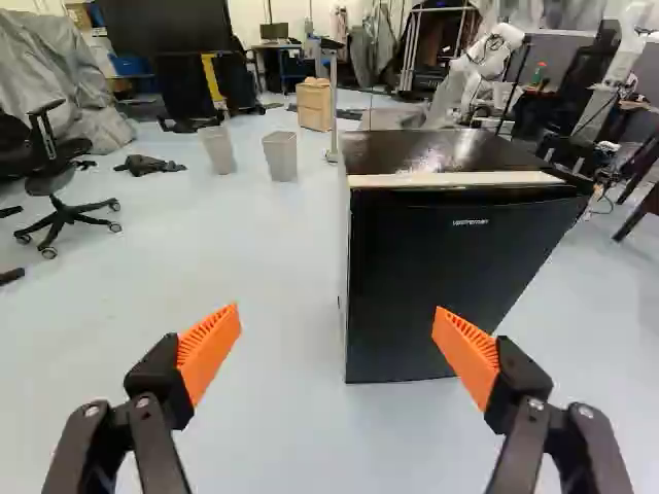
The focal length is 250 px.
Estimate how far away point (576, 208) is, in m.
0.478
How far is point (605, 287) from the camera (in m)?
1.320
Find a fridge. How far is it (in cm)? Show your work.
Pixel: (443, 288)
Opposite edges: (343, 256), (548, 256)
Span in pixels = 548 − 343 = 205 px
Physical span ≈ 47.2 cm
Distance from the camera = focal length × physical span / span in pixels = 250 × 47.2 / 205 = 57.6 cm
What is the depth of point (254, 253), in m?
1.504
